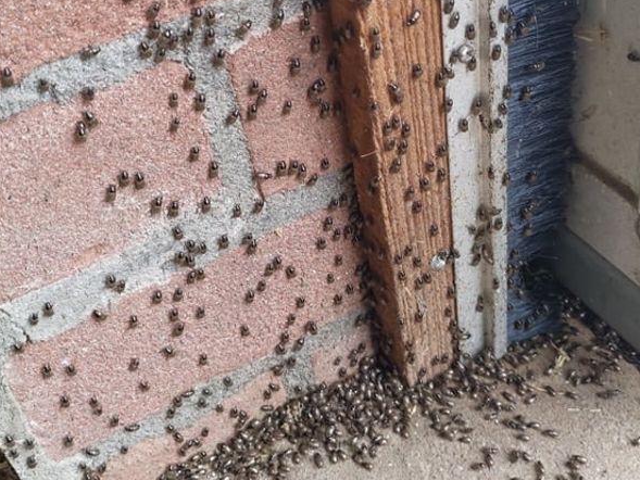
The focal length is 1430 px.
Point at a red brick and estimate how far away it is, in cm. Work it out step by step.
Location: (199, 333)
Edges: (25, 411), (356, 250)
Apparent size = √((356 - 25)² + (411 - 250)²) = 368 px
Actual size ≈ 17.5 cm
Depth = focal length × actual size / apparent size = 1430 × 17.5 / 368 = 68.0 cm
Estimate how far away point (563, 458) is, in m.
0.719
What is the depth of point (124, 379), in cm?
67.3
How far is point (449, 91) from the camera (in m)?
0.654
